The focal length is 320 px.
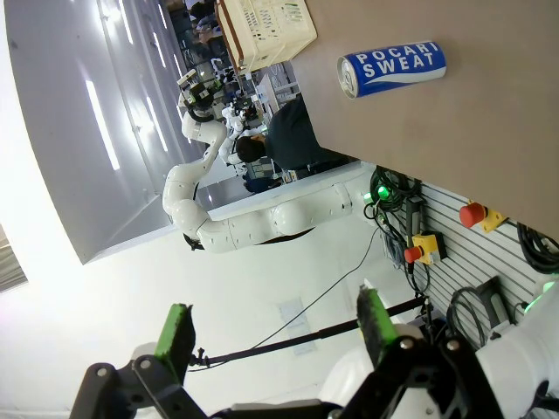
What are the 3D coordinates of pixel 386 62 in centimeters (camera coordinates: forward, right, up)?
(31.2, 12.1, 17.3)

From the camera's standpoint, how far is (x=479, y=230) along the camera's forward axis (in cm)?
56.9

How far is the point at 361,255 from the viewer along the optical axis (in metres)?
2.235

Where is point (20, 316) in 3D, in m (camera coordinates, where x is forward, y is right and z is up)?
(1.977, -2.252, -0.877)

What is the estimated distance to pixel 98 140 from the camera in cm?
273.9

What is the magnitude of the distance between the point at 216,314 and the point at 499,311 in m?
1.983

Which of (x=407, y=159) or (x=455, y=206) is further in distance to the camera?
(x=455, y=206)

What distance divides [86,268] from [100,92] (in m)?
2.122

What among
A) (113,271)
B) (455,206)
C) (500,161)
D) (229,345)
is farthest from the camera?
(229,345)

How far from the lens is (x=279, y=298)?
2223 millimetres

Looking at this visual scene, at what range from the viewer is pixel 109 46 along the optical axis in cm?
329.9

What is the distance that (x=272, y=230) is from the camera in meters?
1.026

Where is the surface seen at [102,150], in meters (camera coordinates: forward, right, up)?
(2.806, -1.787, 0.662)

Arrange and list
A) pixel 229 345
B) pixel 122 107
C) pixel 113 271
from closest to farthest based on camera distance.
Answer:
pixel 113 271
pixel 229 345
pixel 122 107

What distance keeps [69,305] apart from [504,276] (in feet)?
8.765

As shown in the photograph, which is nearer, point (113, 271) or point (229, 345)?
point (113, 271)

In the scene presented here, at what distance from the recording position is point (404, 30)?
0.373 meters

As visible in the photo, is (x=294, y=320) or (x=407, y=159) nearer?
(x=407, y=159)

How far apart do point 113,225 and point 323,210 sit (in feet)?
7.852

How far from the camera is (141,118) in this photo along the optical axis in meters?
4.067

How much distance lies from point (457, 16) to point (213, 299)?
2.171 meters

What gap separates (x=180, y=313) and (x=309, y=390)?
2.781m

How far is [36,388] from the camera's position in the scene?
87.17 inches
